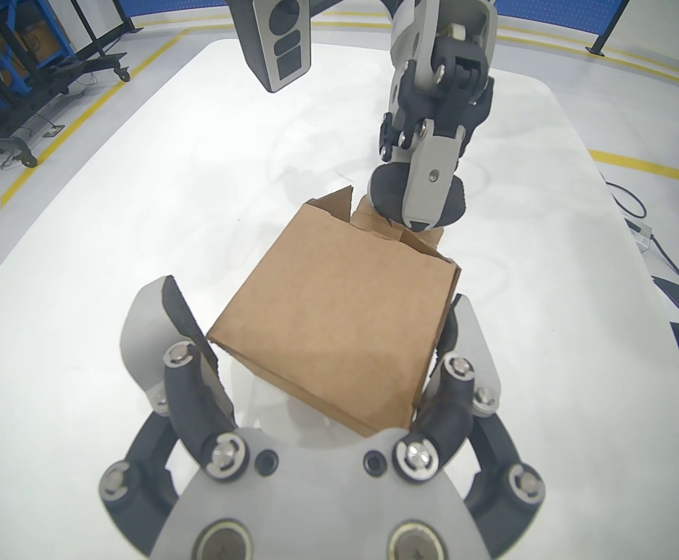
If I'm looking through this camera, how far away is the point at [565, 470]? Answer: 13.9 cm
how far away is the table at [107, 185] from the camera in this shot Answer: 25.4 cm
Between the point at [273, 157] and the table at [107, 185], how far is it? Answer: 17.8 cm
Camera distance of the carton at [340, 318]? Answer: 10.2 cm
